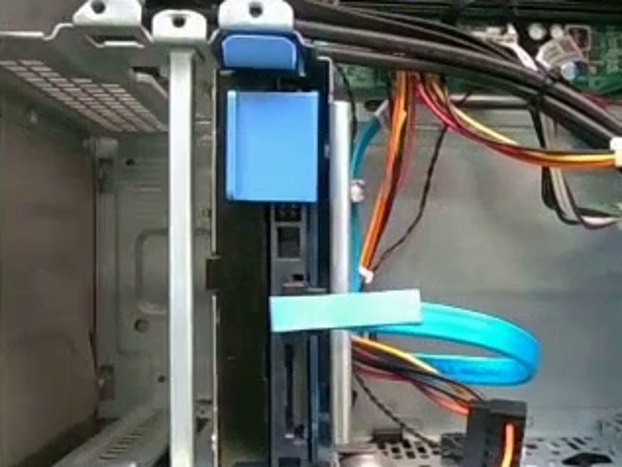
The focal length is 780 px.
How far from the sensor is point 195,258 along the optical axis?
0.196m

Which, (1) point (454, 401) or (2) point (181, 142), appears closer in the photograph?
(2) point (181, 142)

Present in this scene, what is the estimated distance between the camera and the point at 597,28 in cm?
33.0

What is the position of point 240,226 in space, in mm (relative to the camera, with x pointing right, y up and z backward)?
(-17, 1, -194)

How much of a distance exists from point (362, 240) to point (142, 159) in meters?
0.123

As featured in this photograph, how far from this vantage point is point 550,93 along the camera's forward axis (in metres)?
0.265

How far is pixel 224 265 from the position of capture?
7.63 inches

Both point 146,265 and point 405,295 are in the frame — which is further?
point 146,265

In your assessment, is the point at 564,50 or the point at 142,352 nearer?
the point at 564,50

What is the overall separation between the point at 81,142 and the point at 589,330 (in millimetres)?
233

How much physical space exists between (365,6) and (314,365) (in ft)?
0.601

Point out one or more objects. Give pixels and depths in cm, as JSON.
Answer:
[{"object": "disk", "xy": [254, 352], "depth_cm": 19.3}]

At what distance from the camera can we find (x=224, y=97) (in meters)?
0.195

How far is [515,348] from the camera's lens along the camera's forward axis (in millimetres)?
184

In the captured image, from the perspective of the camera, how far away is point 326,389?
19.7 centimetres

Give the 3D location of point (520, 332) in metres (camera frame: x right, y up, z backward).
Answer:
(0.052, -0.024, -0.186)

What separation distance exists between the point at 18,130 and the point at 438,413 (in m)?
0.203

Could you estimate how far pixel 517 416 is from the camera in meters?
0.193
